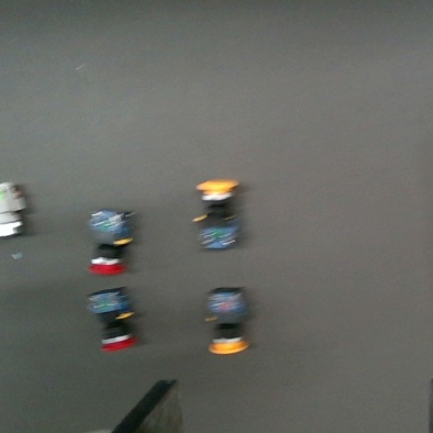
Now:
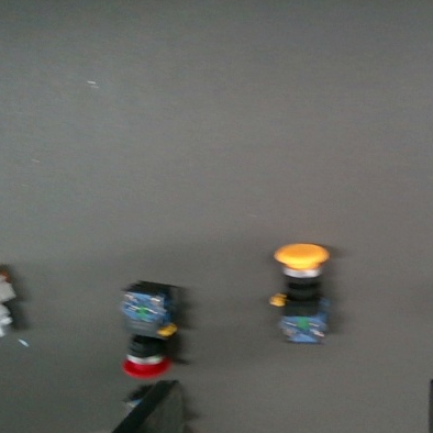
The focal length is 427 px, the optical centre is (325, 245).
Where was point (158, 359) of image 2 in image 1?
[114, 263]
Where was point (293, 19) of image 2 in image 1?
[214, 27]
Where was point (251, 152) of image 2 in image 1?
[185, 114]
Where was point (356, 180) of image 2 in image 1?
[255, 135]
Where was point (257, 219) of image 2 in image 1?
[189, 161]
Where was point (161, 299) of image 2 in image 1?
[120, 216]
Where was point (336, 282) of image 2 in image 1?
[243, 209]
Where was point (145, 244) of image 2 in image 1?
[110, 179]
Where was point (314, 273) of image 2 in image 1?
[224, 196]
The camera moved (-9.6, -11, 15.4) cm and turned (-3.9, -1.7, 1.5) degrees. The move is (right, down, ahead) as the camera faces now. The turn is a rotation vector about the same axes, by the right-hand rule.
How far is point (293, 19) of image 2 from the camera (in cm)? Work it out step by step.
Same point in image 1: (214, 27)
Lens distortion: small
Corrected for the turn = (214, 27) rotated by (3.9, 1.7, -1.5) degrees = (217, -6)
Disparity in x = 217 - 293 = -76 px
Pixels from centre = 217 - 325 = -108 px
Depth = (focal length * move right - pixels from centre * move ahead) / disparity = (427 * (-9.6) - (-108) * 15.4) / (-76) = (-4099.2 - (-1663.2)) / (-76) = -2436 / (-76) = 32.1 cm
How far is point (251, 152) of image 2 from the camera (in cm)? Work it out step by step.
Same point in image 1: (185, 114)
Lens distortion: small
Corrected for the turn = (185, 114) rotated by (3.9, 1.7, -1.5) degrees = (192, 87)
Disparity in y = 87 - 152 = -65 px
Pixels from centre = 87 - 245 = -158 px
Depth = (focal length * move down - pixels from centre * move ahead) / disparity = (427 * (-11) - (-158) * 15.4) / (-65) = (-4697 - (-2433.2)) / (-65) = -2263.8 / (-65) = 34.8 cm
